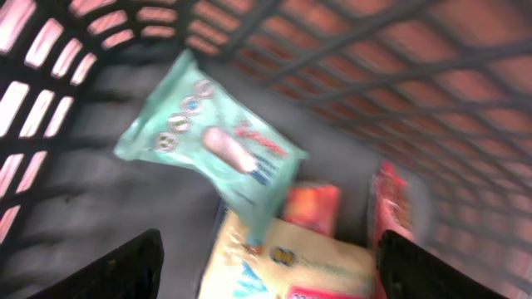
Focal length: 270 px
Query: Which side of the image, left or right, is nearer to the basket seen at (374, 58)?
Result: right
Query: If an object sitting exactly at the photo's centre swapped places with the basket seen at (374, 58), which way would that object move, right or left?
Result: right
